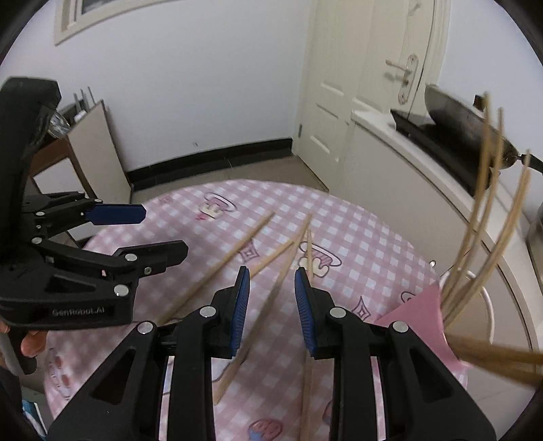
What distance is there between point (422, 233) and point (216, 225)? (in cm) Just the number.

38.4

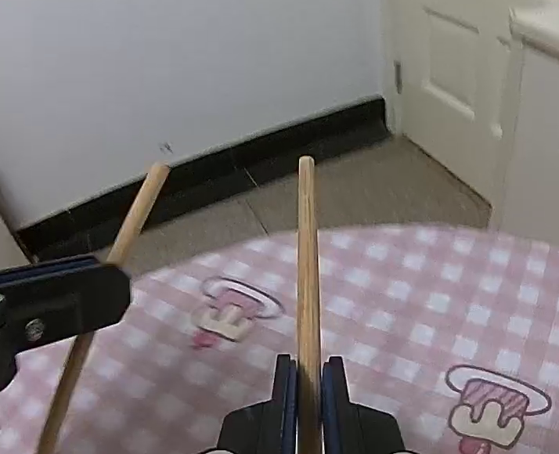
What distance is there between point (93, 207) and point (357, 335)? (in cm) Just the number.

145.2

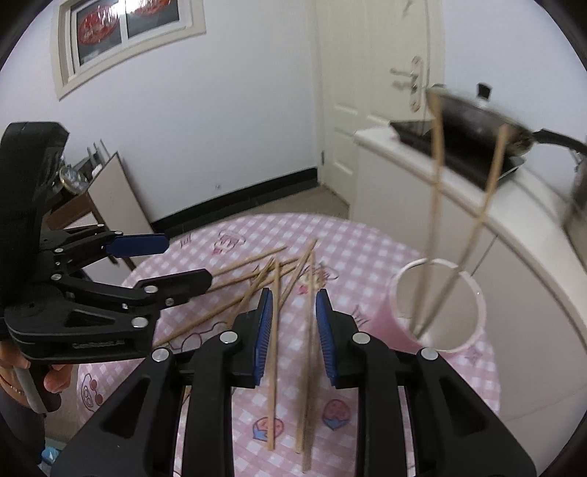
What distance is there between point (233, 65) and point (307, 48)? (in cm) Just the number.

52.4

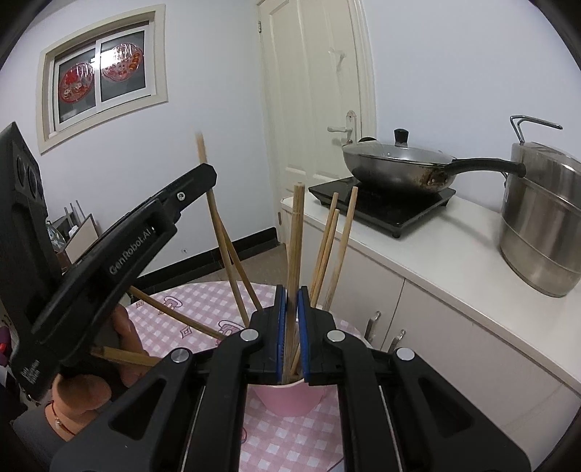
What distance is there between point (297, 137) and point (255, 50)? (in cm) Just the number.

85.0

